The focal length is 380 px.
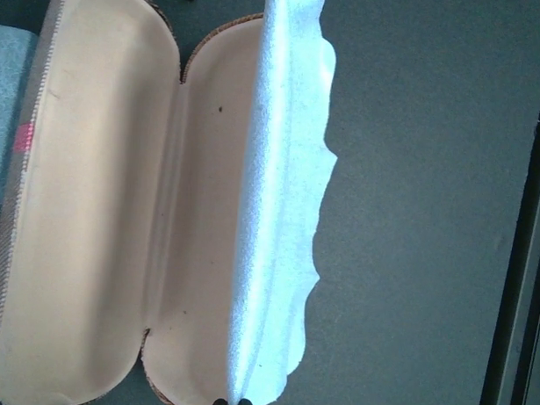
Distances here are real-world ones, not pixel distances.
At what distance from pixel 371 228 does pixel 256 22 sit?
114mm

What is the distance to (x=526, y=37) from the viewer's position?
0.247 m

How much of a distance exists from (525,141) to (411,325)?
0.131 meters

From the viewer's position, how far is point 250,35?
16.1 cm

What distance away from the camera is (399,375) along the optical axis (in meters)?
0.201

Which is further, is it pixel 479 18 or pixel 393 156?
pixel 479 18

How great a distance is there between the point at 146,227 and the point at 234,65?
81mm

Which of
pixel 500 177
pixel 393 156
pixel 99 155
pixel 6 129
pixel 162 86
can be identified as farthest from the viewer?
pixel 500 177

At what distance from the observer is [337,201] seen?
0.651 feet

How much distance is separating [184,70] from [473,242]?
179mm

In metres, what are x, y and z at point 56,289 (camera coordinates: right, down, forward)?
(-0.074, 0.030, 0.125)

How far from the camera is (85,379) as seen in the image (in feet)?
0.448

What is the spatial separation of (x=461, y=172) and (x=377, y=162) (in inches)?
2.09

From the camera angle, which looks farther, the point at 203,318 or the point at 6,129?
the point at 203,318

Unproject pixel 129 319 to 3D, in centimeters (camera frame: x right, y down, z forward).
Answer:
(-5.8, 4.8, 15.1)

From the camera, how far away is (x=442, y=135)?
22.2cm

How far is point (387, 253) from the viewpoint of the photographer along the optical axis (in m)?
0.205

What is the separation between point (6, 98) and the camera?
0.124m

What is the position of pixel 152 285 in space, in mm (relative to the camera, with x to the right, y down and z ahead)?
(-50, 35, 156)

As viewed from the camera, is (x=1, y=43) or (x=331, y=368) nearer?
(x=1, y=43)

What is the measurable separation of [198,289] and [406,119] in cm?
14.3

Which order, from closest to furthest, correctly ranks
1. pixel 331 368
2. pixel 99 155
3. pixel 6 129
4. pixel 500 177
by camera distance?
pixel 6 129 → pixel 99 155 → pixel 331 368 → pixel 500 177

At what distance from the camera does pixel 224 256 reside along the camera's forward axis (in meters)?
0.161
